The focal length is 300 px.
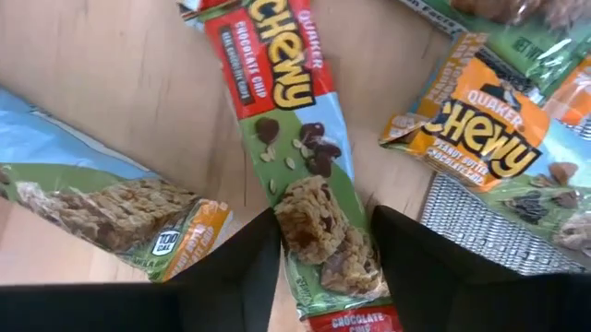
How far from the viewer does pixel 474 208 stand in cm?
10.5

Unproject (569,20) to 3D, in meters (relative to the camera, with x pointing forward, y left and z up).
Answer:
(0.085, -0.076, 0.042)

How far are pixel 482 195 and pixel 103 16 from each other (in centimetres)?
13.6

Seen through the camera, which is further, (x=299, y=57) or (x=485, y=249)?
(x=485, y=249)

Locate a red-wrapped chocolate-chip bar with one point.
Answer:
[309, 175]

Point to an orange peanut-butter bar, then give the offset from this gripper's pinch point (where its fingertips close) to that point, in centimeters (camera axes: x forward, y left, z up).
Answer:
(480, 138), offset (-2.3, -4.1, 2.7)

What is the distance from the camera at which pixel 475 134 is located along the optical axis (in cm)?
8.6

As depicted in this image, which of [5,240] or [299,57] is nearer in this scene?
[299,57]

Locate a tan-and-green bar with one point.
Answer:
[110, 207]

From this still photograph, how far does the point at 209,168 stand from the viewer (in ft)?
0.349

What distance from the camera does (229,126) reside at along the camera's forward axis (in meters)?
0.104

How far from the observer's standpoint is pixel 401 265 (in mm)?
83

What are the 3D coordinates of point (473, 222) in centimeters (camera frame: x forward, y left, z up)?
(10.5, -6.1, -2.0)

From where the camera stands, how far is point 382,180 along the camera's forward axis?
0.104 meters

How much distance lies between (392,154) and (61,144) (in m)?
0.111

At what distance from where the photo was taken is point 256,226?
8.8cm

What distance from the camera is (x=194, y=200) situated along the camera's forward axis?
0.104m

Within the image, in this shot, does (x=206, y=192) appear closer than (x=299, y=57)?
No

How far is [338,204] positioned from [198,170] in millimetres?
51

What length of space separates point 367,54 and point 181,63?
0.062 meters
